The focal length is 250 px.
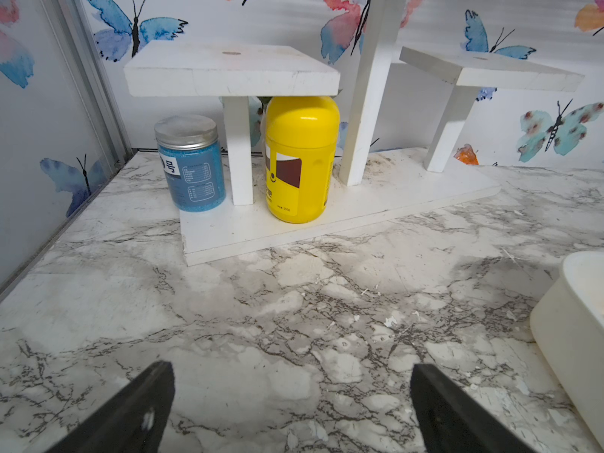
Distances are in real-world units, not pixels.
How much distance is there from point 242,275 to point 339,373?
4.74 inches

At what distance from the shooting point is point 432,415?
8.2 cm

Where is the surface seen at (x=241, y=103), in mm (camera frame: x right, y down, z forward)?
(-58, -109, 240)

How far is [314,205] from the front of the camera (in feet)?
0.912

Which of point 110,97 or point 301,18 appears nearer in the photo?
point 301,18

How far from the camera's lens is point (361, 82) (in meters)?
0.289

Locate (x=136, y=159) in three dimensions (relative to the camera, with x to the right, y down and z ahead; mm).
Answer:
(-269, -102, 401)

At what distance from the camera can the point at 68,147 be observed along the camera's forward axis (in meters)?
0.352

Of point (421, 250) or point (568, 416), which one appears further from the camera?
point (421, 250)

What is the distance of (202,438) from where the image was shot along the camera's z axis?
15.6 cm

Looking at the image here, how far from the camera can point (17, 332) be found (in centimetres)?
18.9

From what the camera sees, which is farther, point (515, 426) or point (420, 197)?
point (420, 197)

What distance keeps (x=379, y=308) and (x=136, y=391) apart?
0.205 m

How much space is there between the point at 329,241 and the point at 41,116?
0.392 metres

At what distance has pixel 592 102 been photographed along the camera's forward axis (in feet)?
1.543

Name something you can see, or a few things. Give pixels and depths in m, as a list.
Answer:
- blue jar (192, 169): 0.256 m
- white stand (376, 212): 0.322 m
- yellow bottle (300, 157): 0.237 m

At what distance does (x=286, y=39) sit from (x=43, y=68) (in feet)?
1.047

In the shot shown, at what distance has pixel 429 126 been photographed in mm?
474
